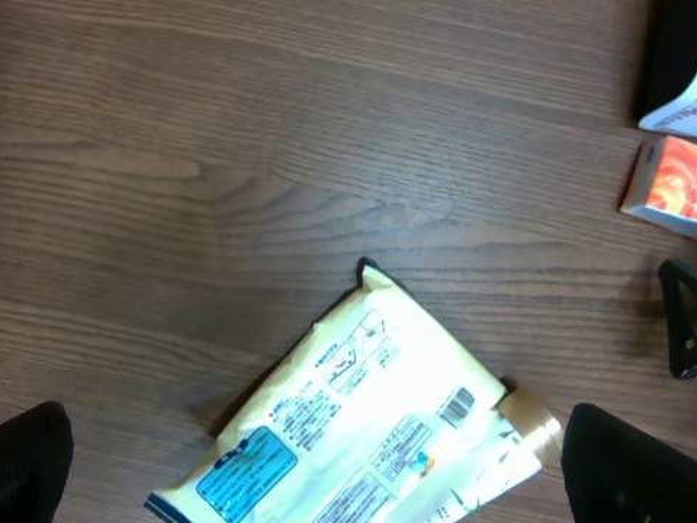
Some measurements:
### What distance lies between the orange packet located at [693, 193] and the tips of the gripper?
Around 13.7 inches to the orange packet located at [693, 193].

